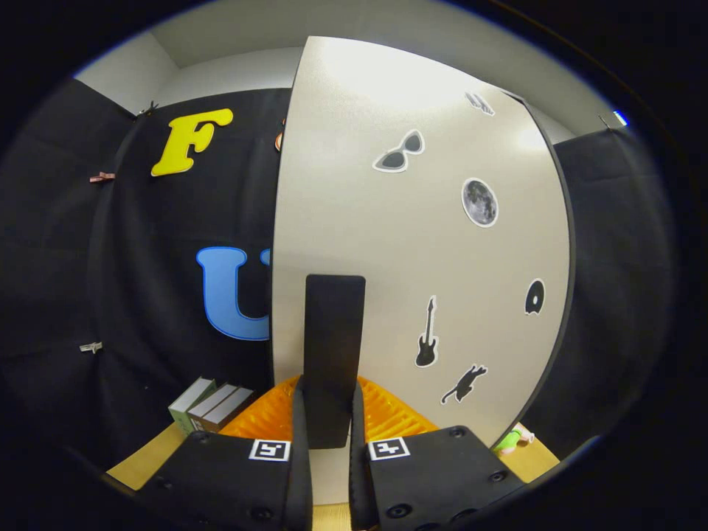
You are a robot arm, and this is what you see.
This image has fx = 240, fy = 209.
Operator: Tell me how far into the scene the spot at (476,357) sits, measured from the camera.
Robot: 18.1 cm.
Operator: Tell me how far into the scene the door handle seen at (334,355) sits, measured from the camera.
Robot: 11.6 cm.
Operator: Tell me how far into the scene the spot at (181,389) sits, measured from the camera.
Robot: 51.2 cm.
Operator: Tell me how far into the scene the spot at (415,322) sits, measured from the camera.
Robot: 16.6 cm.
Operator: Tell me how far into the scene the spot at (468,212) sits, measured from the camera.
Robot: 17.0 cm.
